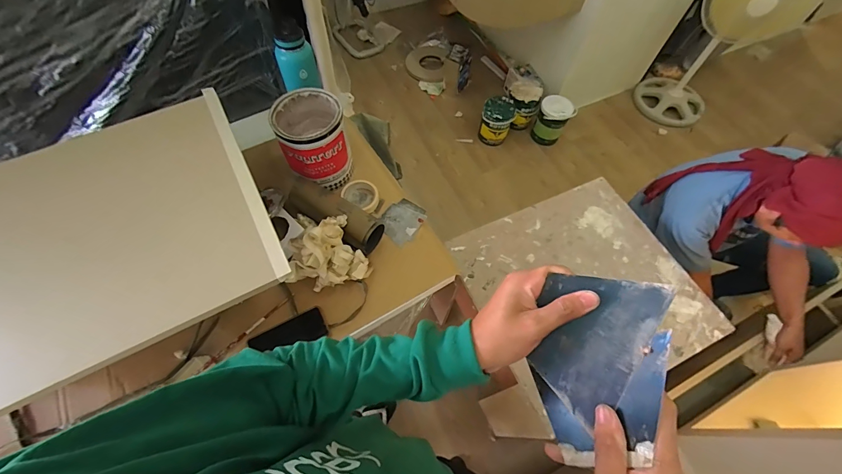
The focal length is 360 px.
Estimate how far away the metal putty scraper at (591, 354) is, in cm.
32.6
